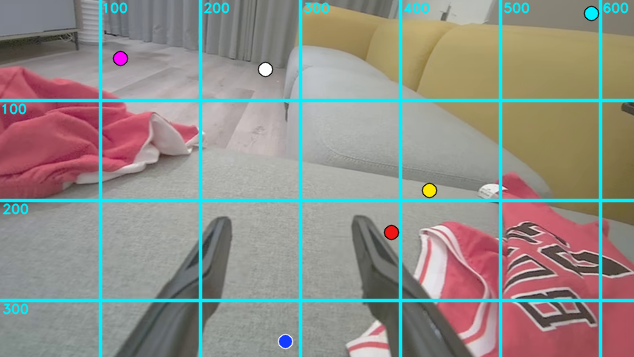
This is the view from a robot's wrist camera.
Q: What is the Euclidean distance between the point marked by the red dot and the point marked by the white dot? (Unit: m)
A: 3.145
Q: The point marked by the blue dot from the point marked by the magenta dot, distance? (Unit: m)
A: 2.869
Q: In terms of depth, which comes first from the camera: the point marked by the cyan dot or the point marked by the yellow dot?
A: point marked by the yellow dot
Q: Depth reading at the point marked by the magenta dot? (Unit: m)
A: 2.339
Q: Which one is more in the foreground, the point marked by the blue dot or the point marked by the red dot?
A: point marked by the blue dot
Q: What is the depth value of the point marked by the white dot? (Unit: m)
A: 3.148
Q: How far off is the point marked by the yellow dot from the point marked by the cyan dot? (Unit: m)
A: 1.202
